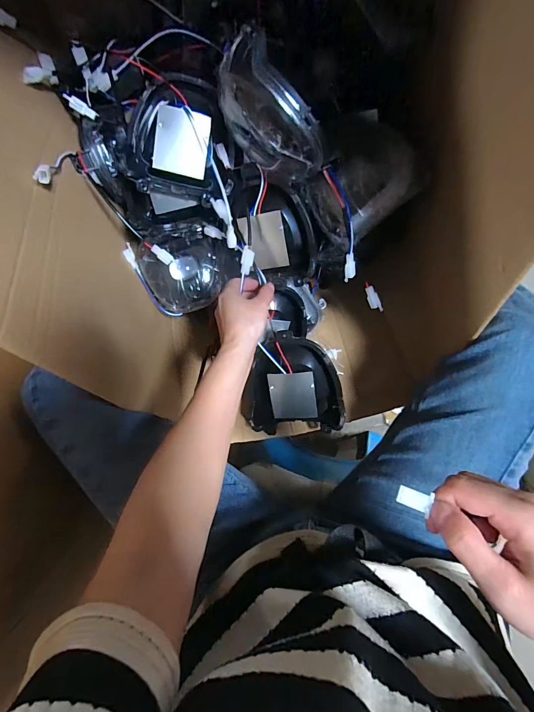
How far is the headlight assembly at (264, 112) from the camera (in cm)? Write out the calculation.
Opposite edges: (228, 46), (308, 176)
Physical size ≈ 16.6 cm
Apparent size = √((308 - 228)² + (176 - 46)²) = 153 px
Focal length ≈ 350 px
Distance = focal length × physical size / apparent size = 350 × 16.6 / 153 = 38.0 cm
